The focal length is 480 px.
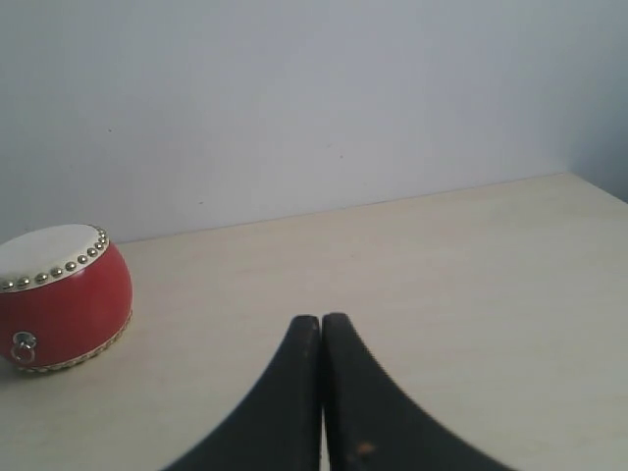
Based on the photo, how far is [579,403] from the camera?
1.158 ft

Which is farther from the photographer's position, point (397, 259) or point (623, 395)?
point (397, 259)

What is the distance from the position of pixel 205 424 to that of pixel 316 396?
323mm

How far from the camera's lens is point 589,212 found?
2.011 feet

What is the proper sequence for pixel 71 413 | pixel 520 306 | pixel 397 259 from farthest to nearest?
pixel 397 259, pixel 520 306, pixel 71 413

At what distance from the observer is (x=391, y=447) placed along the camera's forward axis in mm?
65

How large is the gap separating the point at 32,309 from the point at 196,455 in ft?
1.389

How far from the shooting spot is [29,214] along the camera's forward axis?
658 millimetres

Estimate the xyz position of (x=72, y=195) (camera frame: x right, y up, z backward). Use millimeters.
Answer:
(-321, 29, -651)

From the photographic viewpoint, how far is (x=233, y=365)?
434 mm

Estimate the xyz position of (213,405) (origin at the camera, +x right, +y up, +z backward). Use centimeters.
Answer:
(-8.0, -15.2, -39.3)

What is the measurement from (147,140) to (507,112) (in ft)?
1.582

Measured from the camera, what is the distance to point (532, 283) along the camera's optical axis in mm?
492

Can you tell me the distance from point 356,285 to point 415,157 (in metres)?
0.243

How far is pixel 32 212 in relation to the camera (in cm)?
65.7

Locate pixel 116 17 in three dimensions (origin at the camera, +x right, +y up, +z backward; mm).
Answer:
(-221, 227, -553)

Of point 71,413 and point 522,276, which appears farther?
point 522,276

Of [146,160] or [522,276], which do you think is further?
[146,160]

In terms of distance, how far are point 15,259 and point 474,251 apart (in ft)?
1.540

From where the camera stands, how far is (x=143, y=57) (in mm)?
577

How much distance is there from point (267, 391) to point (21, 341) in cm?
43.1

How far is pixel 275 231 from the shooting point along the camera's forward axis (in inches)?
26.29

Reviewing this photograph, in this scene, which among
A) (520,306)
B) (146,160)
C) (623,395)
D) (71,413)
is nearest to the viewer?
(623,395)
